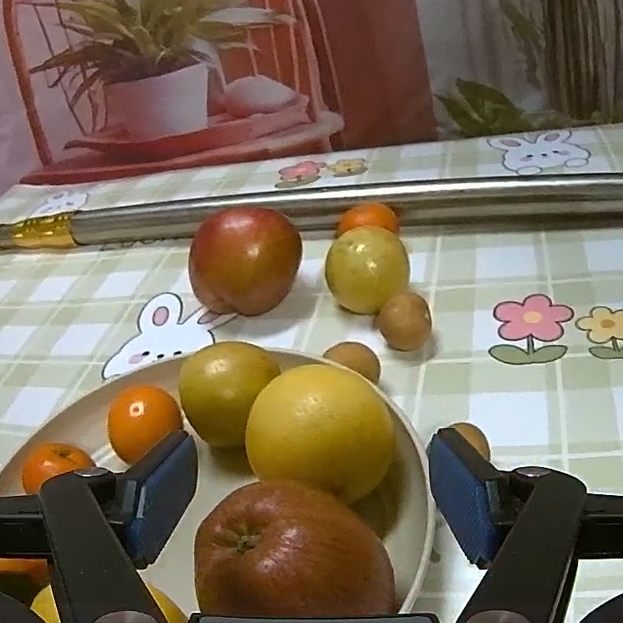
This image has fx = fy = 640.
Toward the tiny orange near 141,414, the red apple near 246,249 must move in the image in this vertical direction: down.
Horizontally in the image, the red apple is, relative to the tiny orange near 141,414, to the right.
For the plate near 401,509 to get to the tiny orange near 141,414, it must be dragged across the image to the left.
